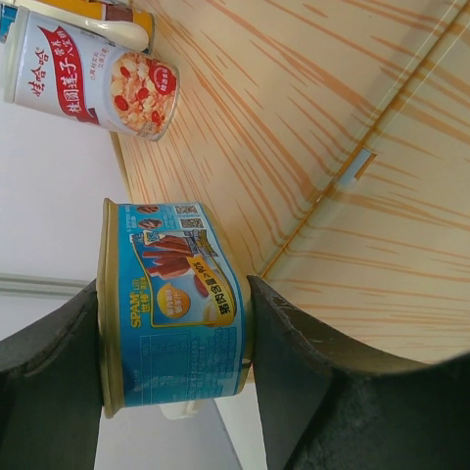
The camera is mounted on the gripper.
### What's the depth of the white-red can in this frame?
The white-red can has a depth from the camera of 0.259m.

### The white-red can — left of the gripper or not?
yes

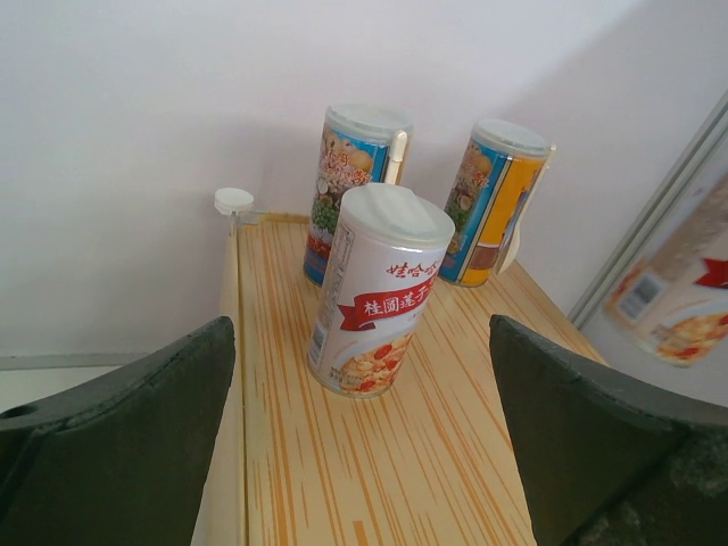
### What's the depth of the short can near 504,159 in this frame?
The short can near 504,159 has a depth from the camera of 0.356m.

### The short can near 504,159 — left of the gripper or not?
no

